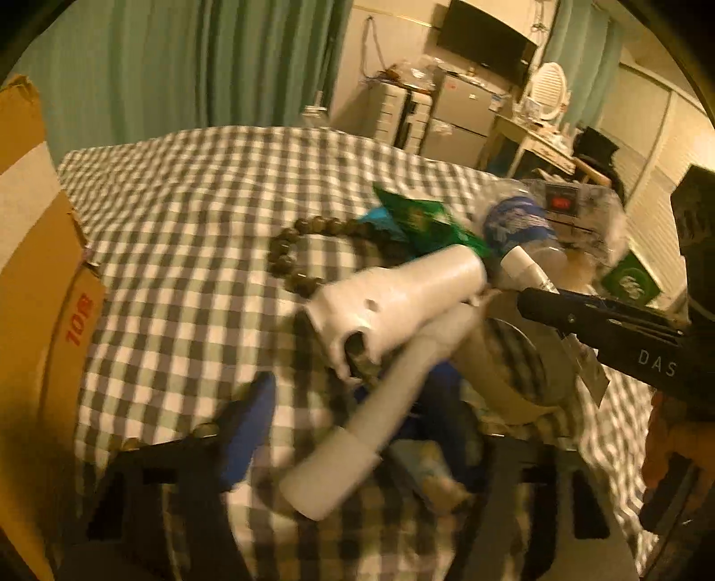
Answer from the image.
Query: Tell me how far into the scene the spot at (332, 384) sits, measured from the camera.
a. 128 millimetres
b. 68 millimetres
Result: a
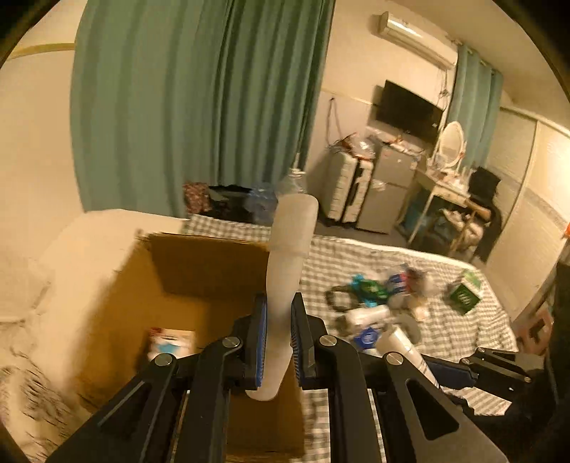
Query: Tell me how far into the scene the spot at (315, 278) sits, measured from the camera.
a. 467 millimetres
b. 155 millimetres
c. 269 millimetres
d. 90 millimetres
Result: a
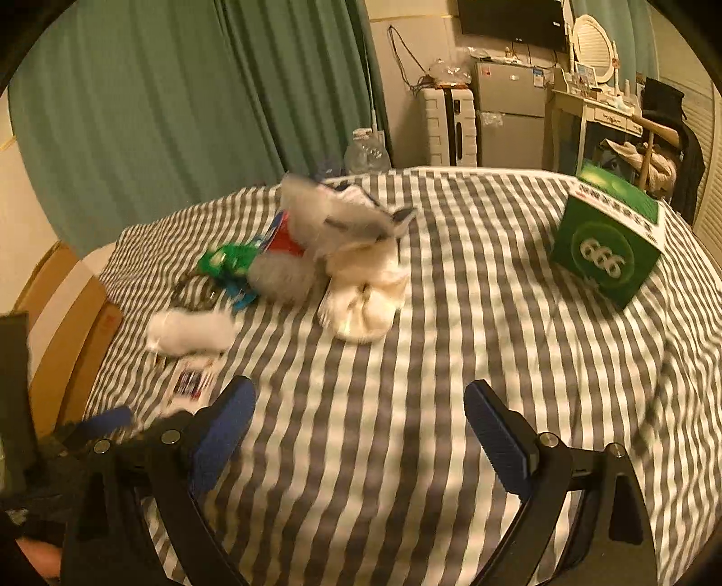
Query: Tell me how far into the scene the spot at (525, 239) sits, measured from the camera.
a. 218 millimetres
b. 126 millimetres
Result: a
